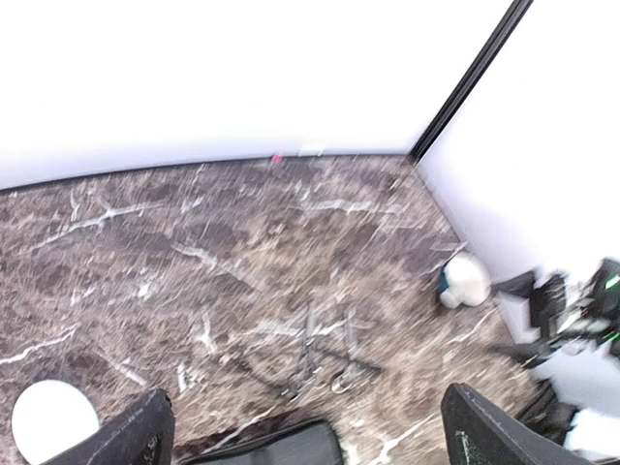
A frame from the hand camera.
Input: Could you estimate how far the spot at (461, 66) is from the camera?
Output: 27.0 in
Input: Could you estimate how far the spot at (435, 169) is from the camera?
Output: 35.5 in
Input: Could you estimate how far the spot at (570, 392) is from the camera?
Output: 22.0 in
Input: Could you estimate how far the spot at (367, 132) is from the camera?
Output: 31.2 in
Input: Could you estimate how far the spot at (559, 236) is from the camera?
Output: 23.3 in
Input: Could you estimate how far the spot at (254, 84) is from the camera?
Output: 22.0 in
